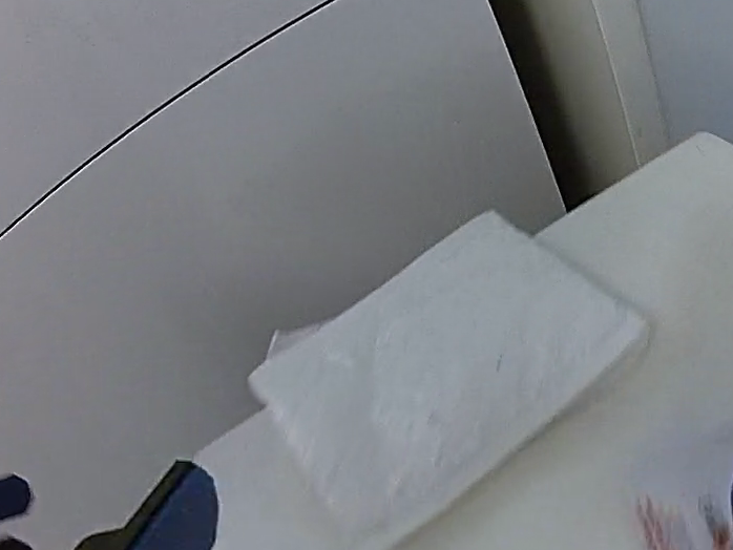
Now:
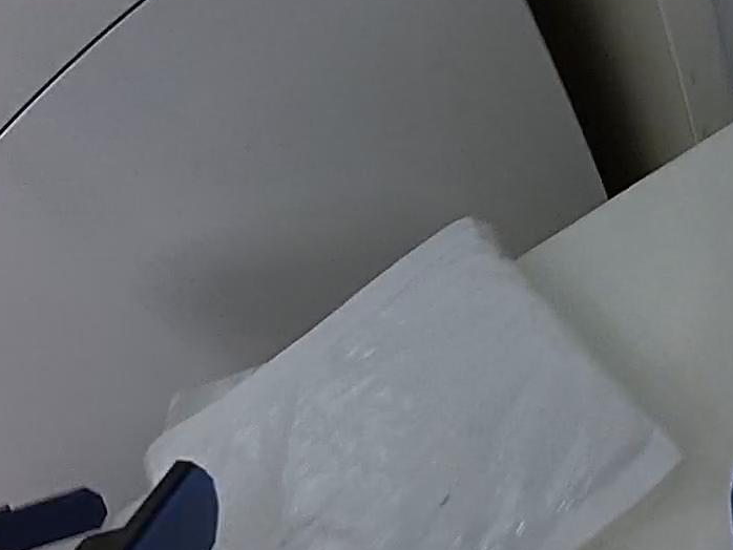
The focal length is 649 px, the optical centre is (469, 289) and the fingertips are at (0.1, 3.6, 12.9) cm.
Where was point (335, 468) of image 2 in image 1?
[413, 362]
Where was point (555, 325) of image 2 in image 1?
[561, 263]
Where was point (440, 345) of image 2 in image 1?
[483, 281]
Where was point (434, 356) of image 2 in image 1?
[479, 288]
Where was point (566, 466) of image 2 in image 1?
[576, 337]
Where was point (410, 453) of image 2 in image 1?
[467, 344]
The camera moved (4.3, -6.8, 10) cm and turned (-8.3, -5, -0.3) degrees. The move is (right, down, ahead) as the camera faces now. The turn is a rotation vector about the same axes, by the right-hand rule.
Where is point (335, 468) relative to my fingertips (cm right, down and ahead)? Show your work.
Match in image 1: (413, 362)
Lens distortion: small
Corrected for the turn = (413, 362) rotated by (8.3, 5, 0.3) degrees = (470, 267)
Parallax in y = 267 − 468 = -201 px
Pixels from centre = 267 − 289 = -22 px
Depth = (focal length × move down − pixels from centre × move ahead) ÷ parallax = (649 × (-6.8) − (-22) × 10) ÷ (-201) = (-4413.2 − (-220)) ÷ (-201) = -4193.2 ÷ (-201) = 20.9 cm
Right of the camera ≈ -4.5 cm
Down from the camera ≈ 6.0 cm
Offset = (right, down, depth) − fingertips = (-4.5, 6.0, 20.9) − (0.1, 3.6, 12.9) = (-4.6, 2.4, 8.0) cm
Between the fingers? no
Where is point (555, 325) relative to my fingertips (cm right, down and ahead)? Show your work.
Match in image 1: (561, 263)
Lens distortion: small
Corrected for the turn = (561, 263) rotated by (8.3, 5, 0.3) degrees = (622, 167)
Parallax in y = 167 − 325 = -158 px
Pixels from centre = 167 − 289 = -122 px
Depth = (focal length × move down − pixels from centre × move ahead) ÷ parallax = (649 × (-6.8) − (-122) × 10) ÷ (-158) = (-4413.2 − (-1220)) ÷ (-158) = -3193.2 ÷ (-158) = 20.2 cm
Right of the camera = (x − centre x) × depth ÷ focal length = (555 − 469) × 20.2 ÷ 649 = 2.7 cm
Down from the camera = (y − centre y) × depth ÷ focal length = (325 − 289) × 20.2 ÷ 649 = 1.1 cm
Offset = (right, down, depth) − fingertips = (2.7, 1.1, 20.2) − (0.1, 3.6, 12.9) = (2.6, -2.5, 7.3) cm
Between the fingers? no
